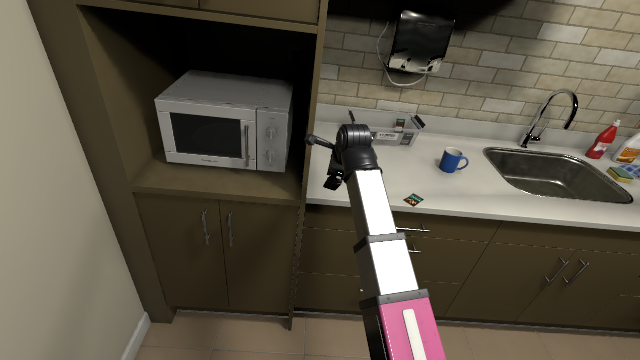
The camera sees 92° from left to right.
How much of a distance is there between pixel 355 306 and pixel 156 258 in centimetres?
97.6

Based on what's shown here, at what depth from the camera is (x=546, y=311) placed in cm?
161.6

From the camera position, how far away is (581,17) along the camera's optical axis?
1.405 metres

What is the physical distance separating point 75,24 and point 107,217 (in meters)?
0.684

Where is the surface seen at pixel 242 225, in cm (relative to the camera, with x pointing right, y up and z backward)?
(-30.4, -17.8, -120.7)

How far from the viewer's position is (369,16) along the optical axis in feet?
4.600

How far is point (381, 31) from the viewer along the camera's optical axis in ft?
4.718

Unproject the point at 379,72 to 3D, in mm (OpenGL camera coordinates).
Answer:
(299, 540, -1547)

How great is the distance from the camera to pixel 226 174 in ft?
3.937

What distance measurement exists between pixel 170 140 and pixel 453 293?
4.782ft

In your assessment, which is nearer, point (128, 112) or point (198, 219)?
point (128, 112)

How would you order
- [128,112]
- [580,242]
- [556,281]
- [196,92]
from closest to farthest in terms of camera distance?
1. [128,112]
2. [196,92]
3. [580,242]
4. [556,281]

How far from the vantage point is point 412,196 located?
1217 mm

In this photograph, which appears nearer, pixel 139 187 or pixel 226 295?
pixel 139 187

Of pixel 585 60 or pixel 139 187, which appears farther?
pixel 585 60

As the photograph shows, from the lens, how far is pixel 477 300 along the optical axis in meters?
1.558

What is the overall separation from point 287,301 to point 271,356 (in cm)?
29.5

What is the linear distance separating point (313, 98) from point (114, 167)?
2.352ft

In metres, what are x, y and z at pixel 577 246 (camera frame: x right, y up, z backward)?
(1.112, -0.287, -1.330)

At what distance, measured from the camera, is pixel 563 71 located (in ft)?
5.070

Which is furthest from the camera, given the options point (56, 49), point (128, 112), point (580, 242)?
point (580, 242)

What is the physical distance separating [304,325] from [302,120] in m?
1.116

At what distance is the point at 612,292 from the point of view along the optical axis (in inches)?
59.87
